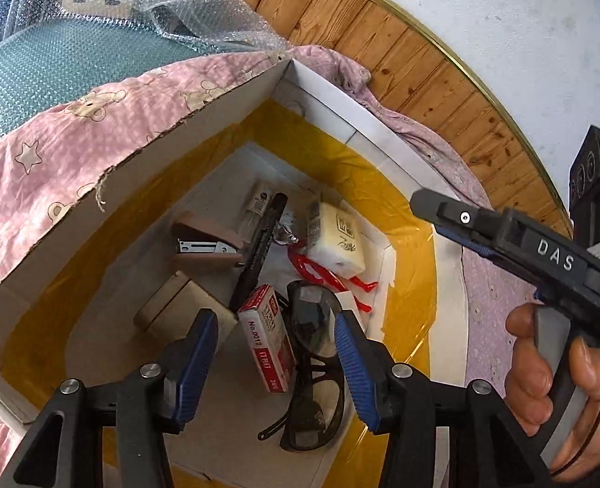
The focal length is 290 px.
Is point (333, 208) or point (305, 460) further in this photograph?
point (333, 208)

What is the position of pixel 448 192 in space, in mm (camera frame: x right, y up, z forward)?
(154, 52, 261)

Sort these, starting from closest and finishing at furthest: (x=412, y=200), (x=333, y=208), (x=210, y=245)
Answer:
(x=412, y=200) < (x=210, y=245) < (x=333, y=208)

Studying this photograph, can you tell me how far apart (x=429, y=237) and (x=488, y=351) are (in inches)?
12.07

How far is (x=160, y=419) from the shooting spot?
0.194 ft

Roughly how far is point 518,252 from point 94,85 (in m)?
0.443

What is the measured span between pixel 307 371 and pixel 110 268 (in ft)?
0.541

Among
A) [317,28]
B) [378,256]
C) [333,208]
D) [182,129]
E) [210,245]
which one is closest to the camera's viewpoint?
[182,129]

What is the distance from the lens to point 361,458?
165 millimetres

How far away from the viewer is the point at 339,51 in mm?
472

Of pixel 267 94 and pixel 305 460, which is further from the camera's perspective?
pixel 267 94

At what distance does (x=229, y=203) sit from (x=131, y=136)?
0.384 feet

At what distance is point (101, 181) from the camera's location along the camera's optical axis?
8.5 cm

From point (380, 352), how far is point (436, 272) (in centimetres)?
17.9

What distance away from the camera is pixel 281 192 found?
299mm

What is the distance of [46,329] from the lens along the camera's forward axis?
9.3 cm

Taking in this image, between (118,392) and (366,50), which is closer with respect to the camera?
(118,392)

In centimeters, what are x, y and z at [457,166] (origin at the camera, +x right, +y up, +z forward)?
(36.5, 17.5, 56.2)

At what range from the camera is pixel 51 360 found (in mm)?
106

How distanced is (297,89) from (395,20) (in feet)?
1.197

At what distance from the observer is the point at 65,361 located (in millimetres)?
124

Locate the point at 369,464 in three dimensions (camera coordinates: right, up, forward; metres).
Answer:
(0.054, -0.157, 0.155)

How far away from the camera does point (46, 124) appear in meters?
0.163
